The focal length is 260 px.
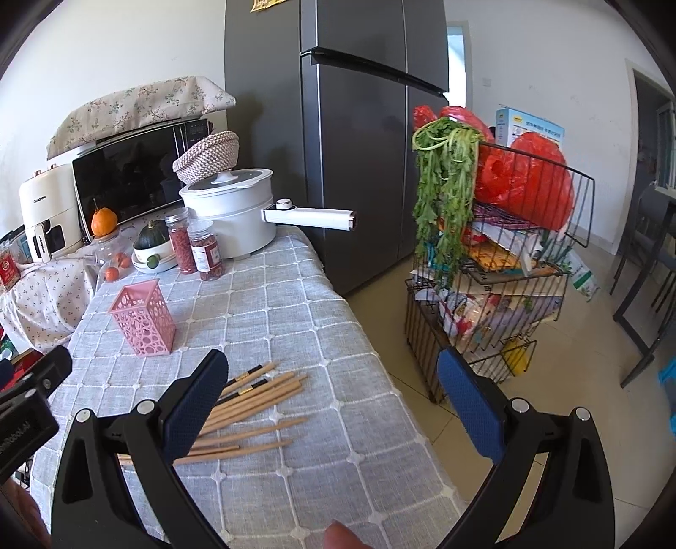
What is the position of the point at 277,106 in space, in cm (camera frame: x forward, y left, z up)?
(65.2, 16.9, 52.5)

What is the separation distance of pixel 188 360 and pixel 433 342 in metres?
0.476

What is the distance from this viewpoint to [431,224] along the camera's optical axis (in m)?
0.383

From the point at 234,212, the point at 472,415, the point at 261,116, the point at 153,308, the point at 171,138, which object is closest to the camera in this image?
the point at 472,415

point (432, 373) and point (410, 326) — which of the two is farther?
point (410, 326)

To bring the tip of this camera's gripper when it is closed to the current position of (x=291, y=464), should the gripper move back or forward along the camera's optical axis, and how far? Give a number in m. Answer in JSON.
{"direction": "forward", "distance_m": 0.085}

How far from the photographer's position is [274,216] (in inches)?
22.17

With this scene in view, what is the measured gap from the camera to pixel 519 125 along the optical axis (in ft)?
2.034

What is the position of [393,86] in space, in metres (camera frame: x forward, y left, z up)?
(0.679, -0.202, 0.646)

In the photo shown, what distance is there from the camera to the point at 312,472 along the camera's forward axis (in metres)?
0.207

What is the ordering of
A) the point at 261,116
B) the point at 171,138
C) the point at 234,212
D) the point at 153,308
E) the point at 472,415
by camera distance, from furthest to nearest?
the point at 261,116 → the point at 171,138 → the point at 234,212 → the point at 153,308 → the point at 472,415

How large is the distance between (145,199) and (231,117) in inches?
20.78

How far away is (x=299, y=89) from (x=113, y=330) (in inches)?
28.75

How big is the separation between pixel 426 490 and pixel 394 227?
0.922 metres

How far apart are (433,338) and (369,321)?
1.157 ft

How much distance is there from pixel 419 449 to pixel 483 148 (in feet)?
1.201

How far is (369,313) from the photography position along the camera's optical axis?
89.6 centimetres

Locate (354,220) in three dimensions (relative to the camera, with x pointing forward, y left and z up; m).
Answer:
(0.524, -0.043, 0.121)

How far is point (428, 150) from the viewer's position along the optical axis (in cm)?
31.4

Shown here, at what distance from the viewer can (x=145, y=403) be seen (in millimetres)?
61

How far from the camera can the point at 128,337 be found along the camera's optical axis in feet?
1.007

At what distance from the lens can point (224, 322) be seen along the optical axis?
415mm

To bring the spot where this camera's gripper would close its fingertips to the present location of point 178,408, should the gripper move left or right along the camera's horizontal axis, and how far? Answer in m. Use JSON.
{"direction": "left", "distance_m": 0.050}

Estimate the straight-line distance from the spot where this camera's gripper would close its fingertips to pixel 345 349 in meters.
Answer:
0.235

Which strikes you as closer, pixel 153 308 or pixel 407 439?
pixel 407 439

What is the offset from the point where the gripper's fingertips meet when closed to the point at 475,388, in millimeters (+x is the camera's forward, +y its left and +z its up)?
(-54, -48, -1)

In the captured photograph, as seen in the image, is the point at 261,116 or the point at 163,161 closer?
the point at 163,161
